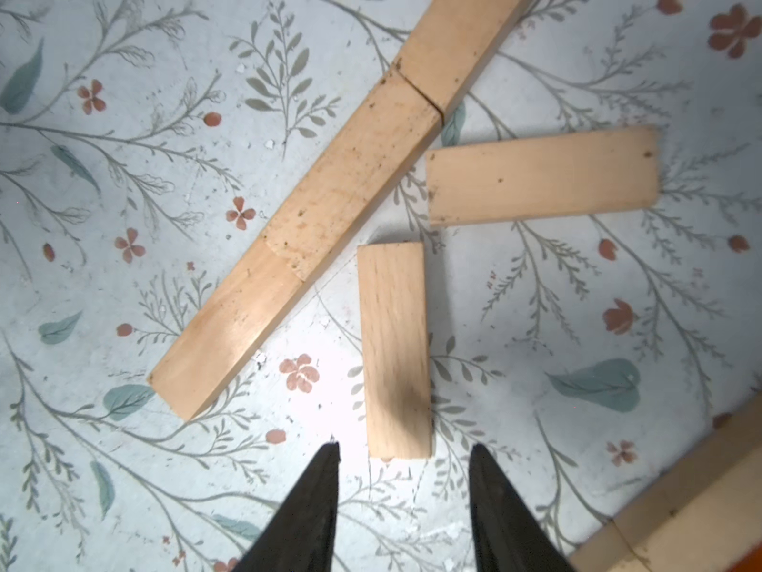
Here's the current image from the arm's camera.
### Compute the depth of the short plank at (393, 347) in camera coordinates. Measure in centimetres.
It's 11.9 cm away.

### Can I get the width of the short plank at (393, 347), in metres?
0.025 m wide.

